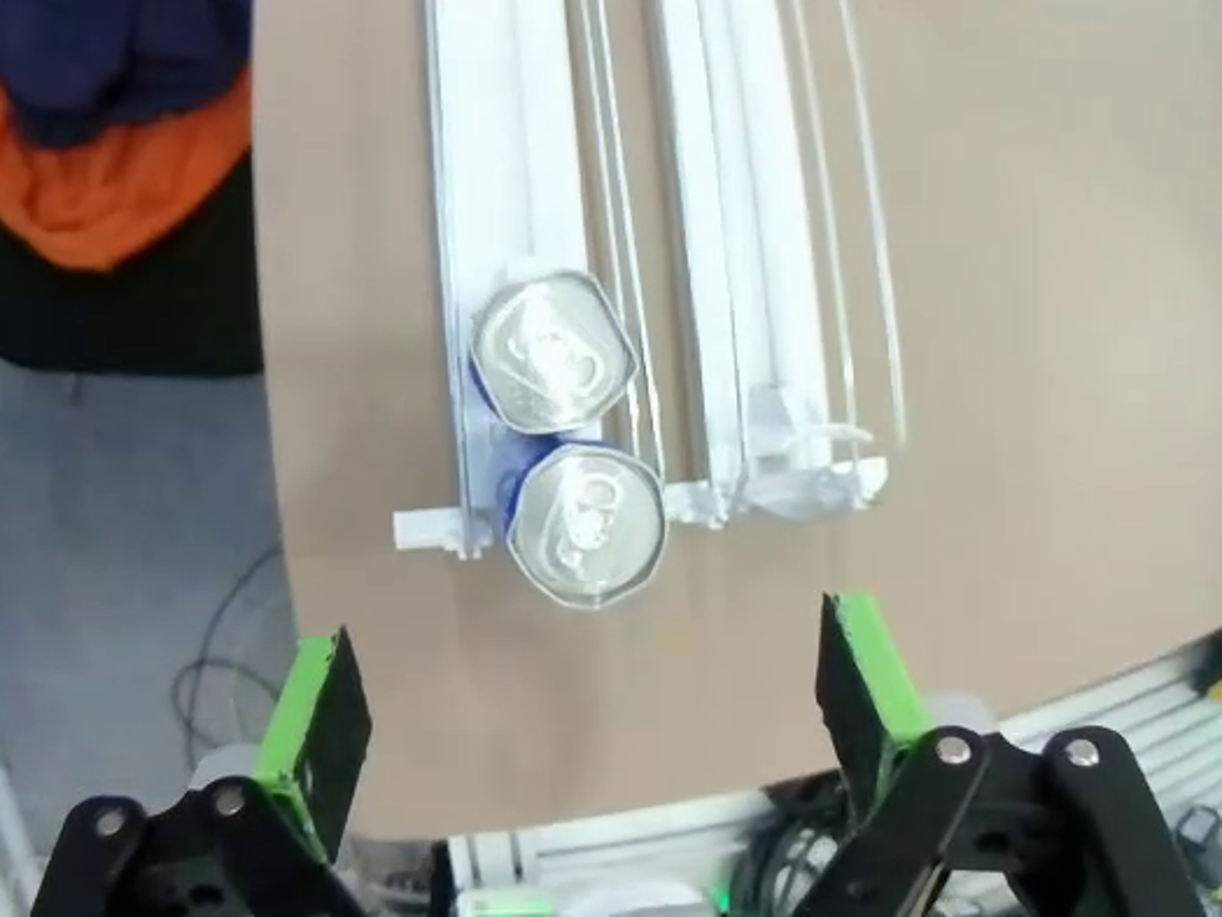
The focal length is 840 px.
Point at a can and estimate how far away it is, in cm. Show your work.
Pixel: (549, 346)
Opposite edges: (513, 282), (584, 424)
Span in the image = √((584 − 513)² + (424 − 282)²) = 159 px
Actual span ≈ 4.9 cm
Distance from the camera = focal length × actual span ÷ span in the image = 840 × 4.9 ÷ 159 = 25.9 cm
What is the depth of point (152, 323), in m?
0.832
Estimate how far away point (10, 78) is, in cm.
71.3
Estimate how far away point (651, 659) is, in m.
0.406
